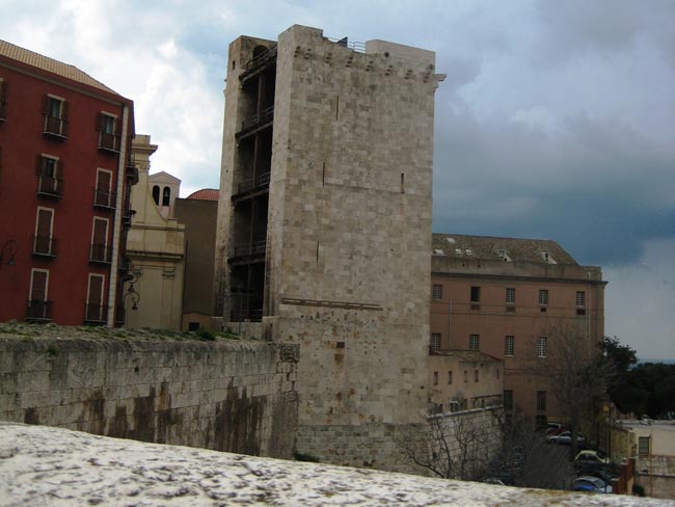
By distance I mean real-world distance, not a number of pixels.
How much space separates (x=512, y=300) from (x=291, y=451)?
27.5 meters

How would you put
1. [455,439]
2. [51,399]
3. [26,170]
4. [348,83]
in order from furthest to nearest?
[455,439] → [348,83] → [26,170] → [51,399]

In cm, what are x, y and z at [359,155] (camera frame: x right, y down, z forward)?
(81, -357, 2902)

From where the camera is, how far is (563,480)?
28.3 m

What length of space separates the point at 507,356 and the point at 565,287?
6.10 metres

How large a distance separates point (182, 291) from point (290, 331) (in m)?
11.3

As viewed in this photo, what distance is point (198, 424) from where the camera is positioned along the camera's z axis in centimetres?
1822

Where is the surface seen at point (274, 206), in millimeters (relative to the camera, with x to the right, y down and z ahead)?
(-2243, -1687, 28438)

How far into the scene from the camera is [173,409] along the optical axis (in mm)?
17031

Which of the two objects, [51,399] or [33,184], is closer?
[51,399]

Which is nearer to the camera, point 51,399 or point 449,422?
point 51,399

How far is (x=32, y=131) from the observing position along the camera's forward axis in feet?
80.6

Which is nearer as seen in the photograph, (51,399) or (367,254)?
(51,399)

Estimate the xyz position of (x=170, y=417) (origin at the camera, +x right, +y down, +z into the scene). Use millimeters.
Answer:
(-3524, 3458, 16844)

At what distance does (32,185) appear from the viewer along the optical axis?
2470 centimetres

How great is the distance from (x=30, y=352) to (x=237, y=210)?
21214 mm

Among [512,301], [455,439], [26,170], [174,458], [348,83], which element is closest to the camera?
[174,458]

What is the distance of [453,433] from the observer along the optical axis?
34.7 metres

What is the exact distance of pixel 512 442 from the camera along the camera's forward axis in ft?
108

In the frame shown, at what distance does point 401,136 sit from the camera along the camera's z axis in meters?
29.7

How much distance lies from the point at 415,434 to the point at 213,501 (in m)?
26.1

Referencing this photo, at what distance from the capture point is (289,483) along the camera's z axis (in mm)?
3922

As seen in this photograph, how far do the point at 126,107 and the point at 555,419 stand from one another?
33120mm
